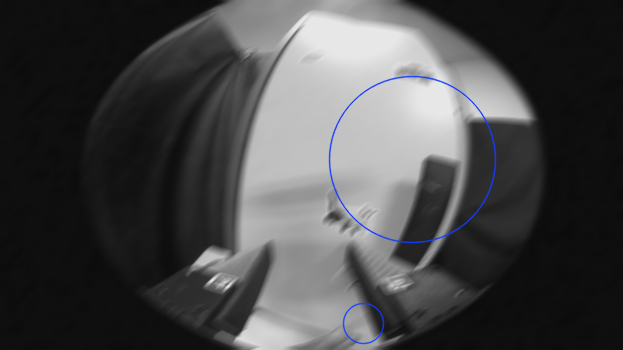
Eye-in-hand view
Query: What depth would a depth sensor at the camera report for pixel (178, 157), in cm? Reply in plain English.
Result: It's 47.3 cm away.
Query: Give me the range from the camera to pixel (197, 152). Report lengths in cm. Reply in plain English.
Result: The depth is 59.0 cm.
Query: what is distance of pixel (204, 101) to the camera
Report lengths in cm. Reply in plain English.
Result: 53.0 cm, roughly.
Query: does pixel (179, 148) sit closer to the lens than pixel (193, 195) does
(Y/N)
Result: Y
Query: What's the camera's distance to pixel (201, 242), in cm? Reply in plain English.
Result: It's 61.7 cm away.
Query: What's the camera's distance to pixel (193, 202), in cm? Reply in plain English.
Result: I'd say 58.9 cm.
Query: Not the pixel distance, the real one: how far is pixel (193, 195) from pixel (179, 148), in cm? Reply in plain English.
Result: Around 26.9 cm, point to point.
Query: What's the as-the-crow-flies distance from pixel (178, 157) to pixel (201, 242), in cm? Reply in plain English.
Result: Just about 52.5 cm.
